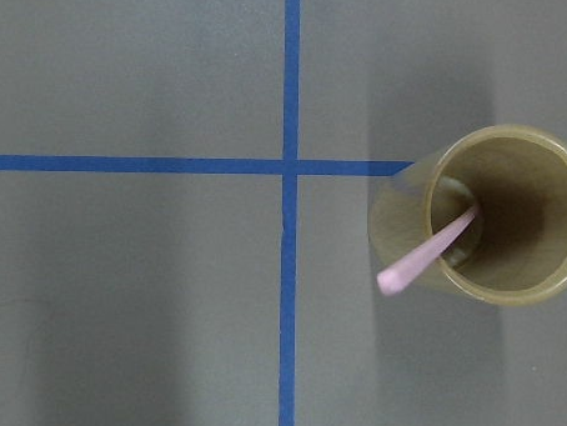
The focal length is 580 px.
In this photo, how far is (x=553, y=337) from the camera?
391mm

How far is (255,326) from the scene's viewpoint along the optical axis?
380 mm

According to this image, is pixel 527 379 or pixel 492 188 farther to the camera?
pixel 527 379

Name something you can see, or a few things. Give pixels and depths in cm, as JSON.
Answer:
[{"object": "mustard-yellow plastic cup", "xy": [513, 214], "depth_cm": 34.4}, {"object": "thin pale pink chopstick", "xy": [426, 251], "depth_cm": 22.7}]

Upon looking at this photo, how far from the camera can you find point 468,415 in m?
0.385

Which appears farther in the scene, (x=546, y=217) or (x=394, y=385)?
(x=394, y=385)

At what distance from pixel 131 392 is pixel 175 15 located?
0.251m

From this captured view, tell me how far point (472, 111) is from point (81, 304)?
0.955 feet

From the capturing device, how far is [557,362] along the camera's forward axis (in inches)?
15.35

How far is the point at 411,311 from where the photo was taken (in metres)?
0.386

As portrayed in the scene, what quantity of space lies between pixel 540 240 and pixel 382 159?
11.9 centimetres

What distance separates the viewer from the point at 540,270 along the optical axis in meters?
0.285

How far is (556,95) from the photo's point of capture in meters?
0.400

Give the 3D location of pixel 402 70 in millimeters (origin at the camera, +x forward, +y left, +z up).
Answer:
(395, -81, 97)

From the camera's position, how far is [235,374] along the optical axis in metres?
0.377

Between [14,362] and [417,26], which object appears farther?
[417,26]

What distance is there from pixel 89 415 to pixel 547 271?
28.7cm

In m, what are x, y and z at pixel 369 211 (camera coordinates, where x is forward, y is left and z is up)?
(0.388, -0.057, 0.001)
